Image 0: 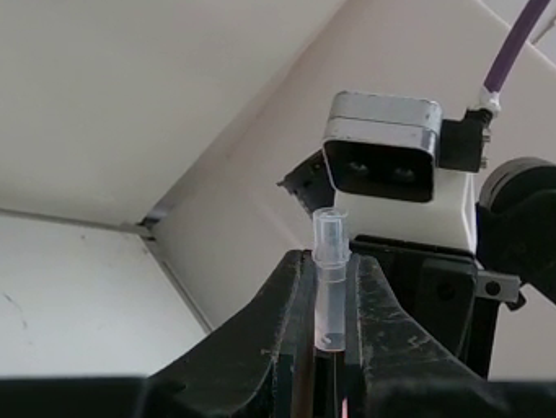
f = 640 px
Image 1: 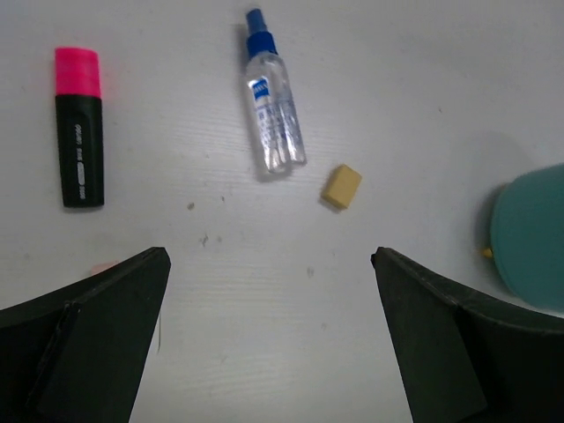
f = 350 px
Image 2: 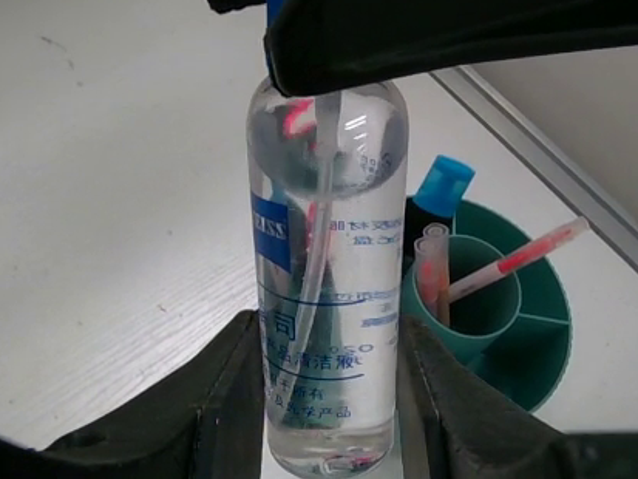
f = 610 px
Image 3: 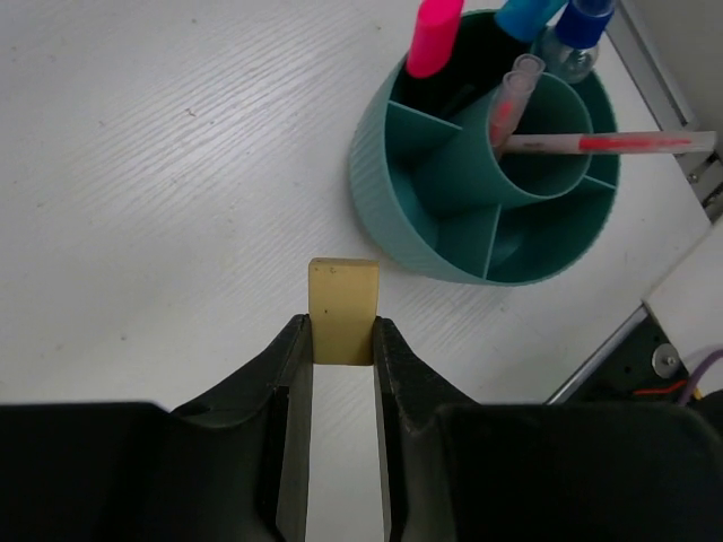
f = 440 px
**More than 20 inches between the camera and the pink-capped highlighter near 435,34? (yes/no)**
No.

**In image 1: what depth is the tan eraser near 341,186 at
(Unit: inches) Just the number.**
11.4

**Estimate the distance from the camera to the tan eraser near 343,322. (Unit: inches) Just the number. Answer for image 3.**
5.6

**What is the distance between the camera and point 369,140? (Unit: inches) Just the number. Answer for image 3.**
9.1

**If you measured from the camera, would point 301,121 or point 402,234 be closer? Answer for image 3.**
point 402,234

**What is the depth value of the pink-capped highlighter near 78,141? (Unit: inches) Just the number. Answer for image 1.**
8.6

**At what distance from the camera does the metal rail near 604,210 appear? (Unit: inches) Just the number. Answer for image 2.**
21.3

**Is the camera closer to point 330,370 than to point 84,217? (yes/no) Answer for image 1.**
No.

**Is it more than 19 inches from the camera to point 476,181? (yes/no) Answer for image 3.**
No.

